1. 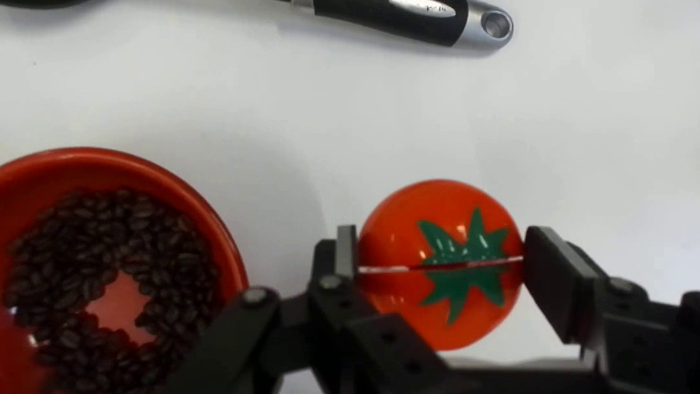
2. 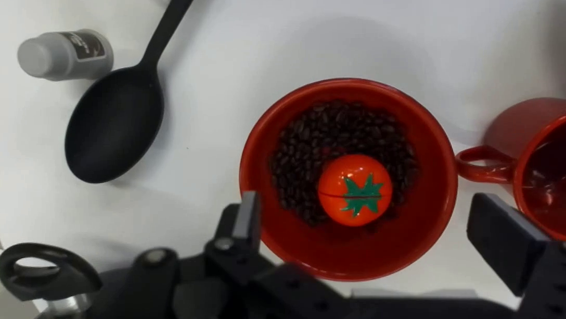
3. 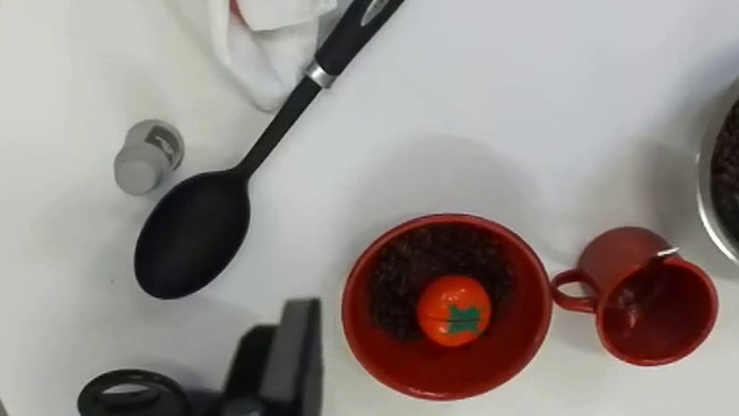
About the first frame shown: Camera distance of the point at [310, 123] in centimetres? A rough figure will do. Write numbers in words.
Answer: twenty-nine centimetres
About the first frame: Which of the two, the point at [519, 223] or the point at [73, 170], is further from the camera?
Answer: the point at [519, 223]
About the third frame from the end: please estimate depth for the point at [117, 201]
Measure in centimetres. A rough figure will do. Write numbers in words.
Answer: twenty-six centimetres
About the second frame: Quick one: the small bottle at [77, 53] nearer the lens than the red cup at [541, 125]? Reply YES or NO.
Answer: NO
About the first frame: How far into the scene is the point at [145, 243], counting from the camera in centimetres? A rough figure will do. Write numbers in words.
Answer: twenty-six centimetres
